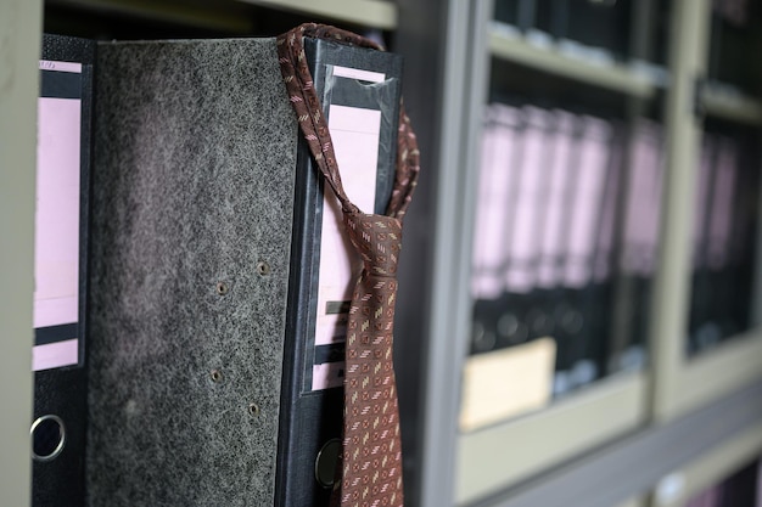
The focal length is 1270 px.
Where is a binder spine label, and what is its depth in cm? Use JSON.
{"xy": [334, 238], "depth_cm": 75.7}
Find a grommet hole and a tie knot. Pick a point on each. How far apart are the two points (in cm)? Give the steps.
Grommet hole: pixel (48, 438), depth: about 79.2 cm
Tie knot: pixel (375, 241), depth: about 74.1 cm
Offset across the image: about 23.8 cm
Depth offset = 79.2 - 74.1 = 5.1 cm
Distance = sqrt(offset across the image^2 + depth offset^2) = sqrt(23.8^2 + 5.1^2) = 24.3 cm
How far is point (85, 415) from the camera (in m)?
0.82
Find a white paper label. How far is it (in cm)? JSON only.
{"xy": [506, 383], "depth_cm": 137.0}
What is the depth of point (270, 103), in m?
0.75
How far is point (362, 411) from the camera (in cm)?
75.7
